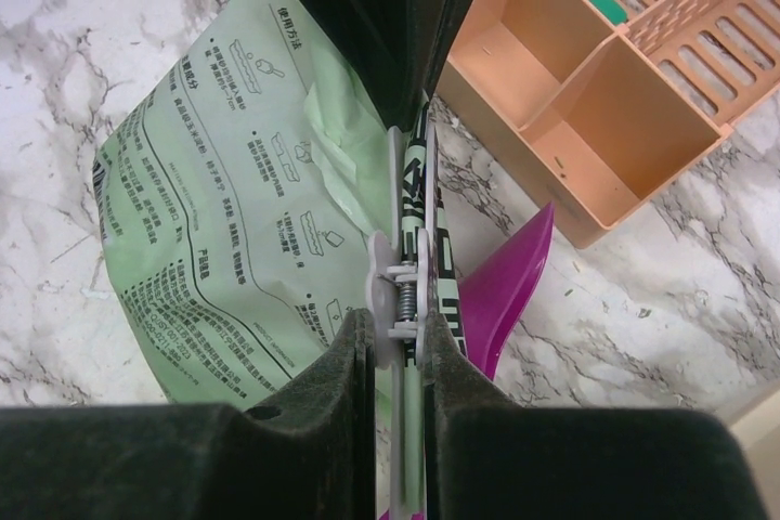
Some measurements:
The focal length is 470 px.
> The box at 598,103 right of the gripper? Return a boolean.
true
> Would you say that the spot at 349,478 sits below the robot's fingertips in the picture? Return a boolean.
true
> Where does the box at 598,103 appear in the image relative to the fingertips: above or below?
above
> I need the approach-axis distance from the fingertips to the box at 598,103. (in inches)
7.7 inches
